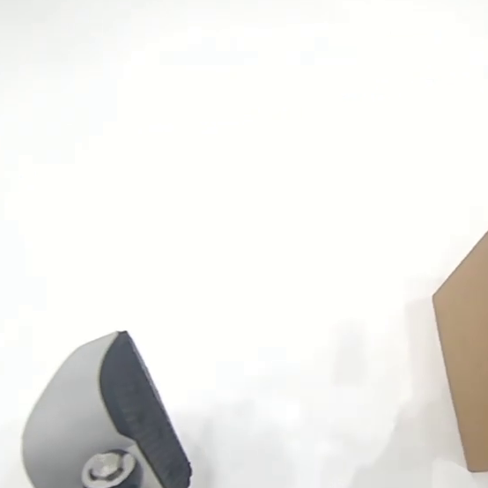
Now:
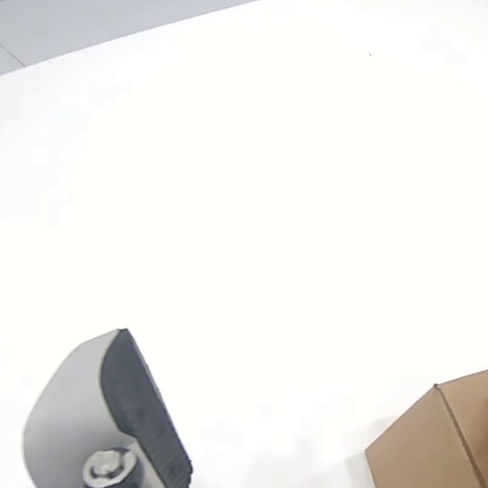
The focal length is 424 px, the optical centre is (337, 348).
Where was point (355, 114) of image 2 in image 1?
[434, 24]
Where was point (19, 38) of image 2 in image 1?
out of view
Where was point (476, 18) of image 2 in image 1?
out of view
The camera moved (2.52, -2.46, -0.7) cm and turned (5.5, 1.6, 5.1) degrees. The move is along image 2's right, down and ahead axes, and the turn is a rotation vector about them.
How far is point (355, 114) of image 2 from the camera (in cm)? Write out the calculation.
Same point in image 1: (434, 24)
Lens distortion: too large to triangulate
Depth by eye ≈ 30.2 cm
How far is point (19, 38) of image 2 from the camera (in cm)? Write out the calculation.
Same point in image 1: out of view, so can't triangulate
Depth by eye ≈ 116.9 cm
